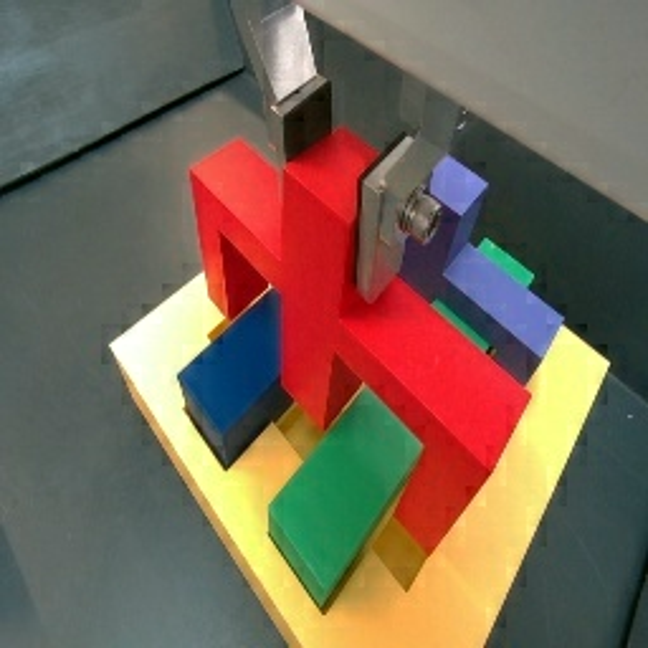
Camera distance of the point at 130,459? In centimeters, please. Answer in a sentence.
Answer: The camera is 26.4 cm from the point at 130,459.
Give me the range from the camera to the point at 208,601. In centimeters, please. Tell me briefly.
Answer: 22.8 cm from the camera.
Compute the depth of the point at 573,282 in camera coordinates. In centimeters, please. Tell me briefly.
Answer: Maybe 32.7 cm.
